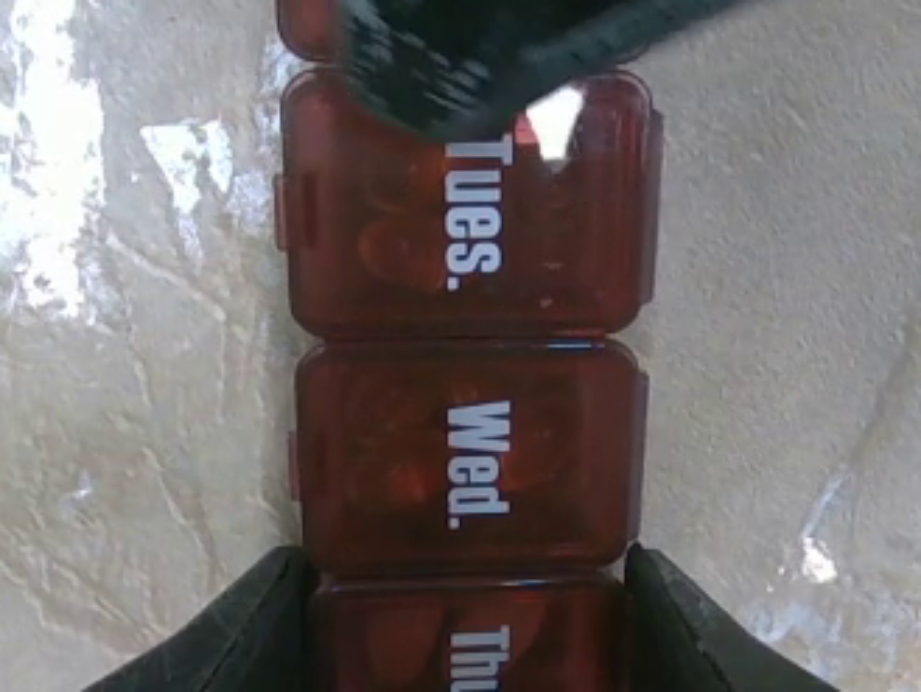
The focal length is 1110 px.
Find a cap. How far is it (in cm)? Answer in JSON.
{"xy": [519, 233], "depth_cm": 11.6}
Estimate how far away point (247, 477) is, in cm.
14.7
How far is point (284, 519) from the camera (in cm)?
14.9
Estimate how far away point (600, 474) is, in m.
0.126
